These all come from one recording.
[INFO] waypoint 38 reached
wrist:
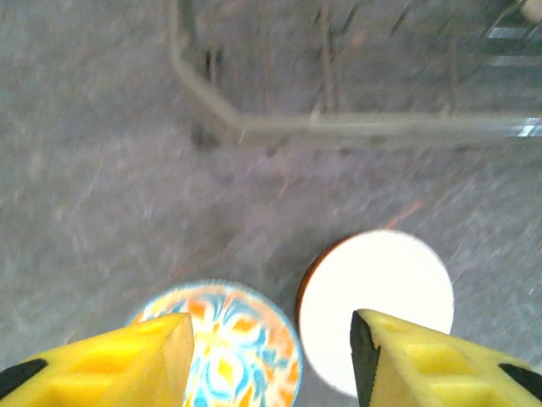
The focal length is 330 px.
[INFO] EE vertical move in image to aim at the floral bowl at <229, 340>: Down
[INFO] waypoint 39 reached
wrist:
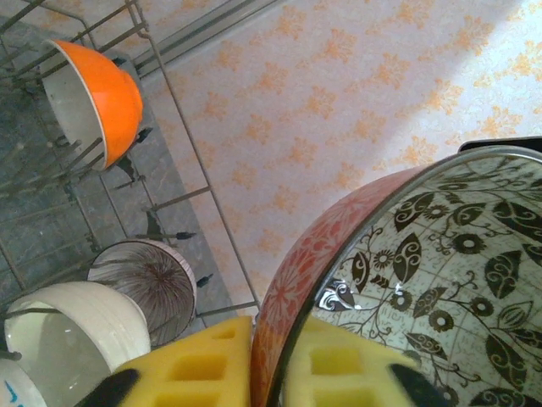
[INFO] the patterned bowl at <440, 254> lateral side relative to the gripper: Right
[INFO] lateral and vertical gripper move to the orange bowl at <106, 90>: 141mm to the left and 37mm up
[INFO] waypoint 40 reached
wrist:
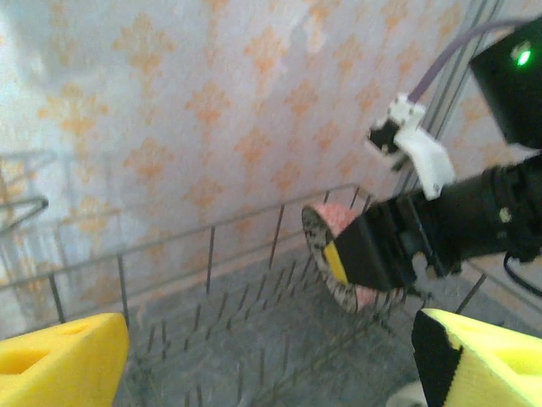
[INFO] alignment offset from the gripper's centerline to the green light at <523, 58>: 134mm to the right and 65mm up
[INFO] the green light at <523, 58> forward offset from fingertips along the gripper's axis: 125mm
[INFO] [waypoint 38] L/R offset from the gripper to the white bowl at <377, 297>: 78mm to the right
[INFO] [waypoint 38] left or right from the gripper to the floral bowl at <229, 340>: Left
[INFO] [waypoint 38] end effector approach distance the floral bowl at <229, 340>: 113mm
